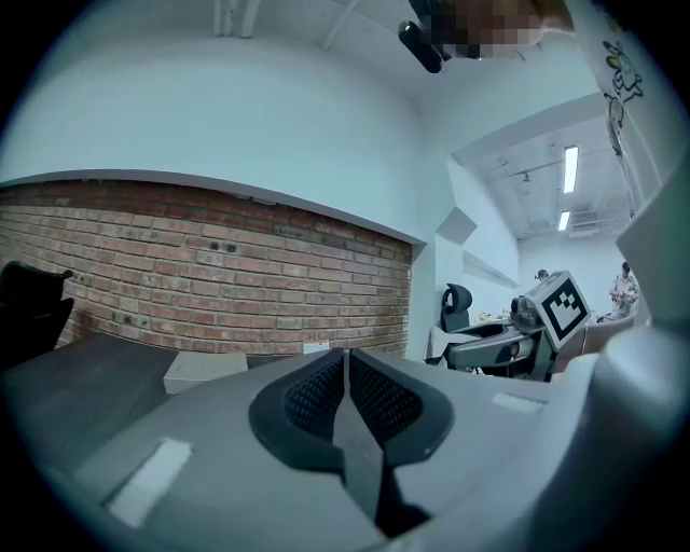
Is it the case that pixel x=197, y=314 lies farther from the camera than pixel x=298, y=218? True or false?
=> False
Distance of pixel x=266, y=348 from the lens, in cm?
=> ~62.4 centimeters
Pixel x=490, y=261 vs pixel x=389, y=135: how much deeper into the scene is the first, in cm?
=> ~77.9 centimeters
Of the two, pixel x=294, y=166 and pixel x=408, y=341, which is closest to the camera?
=> Pixel x=294, y=166
